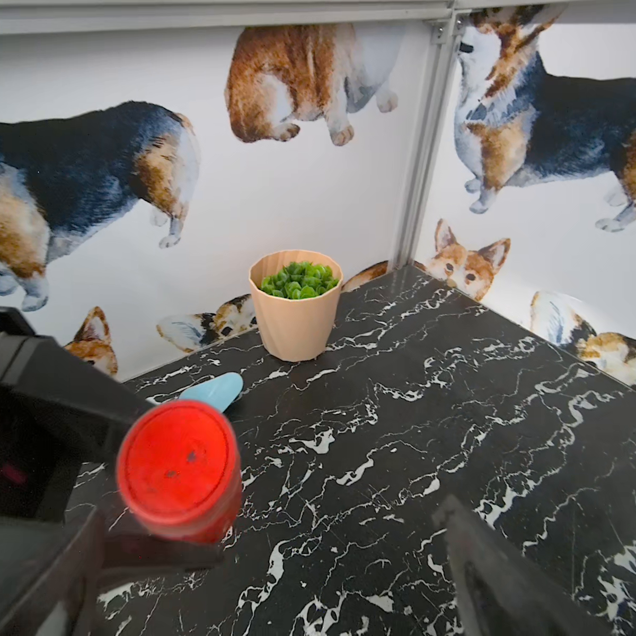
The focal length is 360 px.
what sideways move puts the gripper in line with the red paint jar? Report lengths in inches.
1.0 in to the left.
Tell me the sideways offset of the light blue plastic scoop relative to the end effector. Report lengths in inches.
3.2 in to the left.
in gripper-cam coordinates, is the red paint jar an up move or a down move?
Up.
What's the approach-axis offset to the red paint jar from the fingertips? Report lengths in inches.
0.2 in.
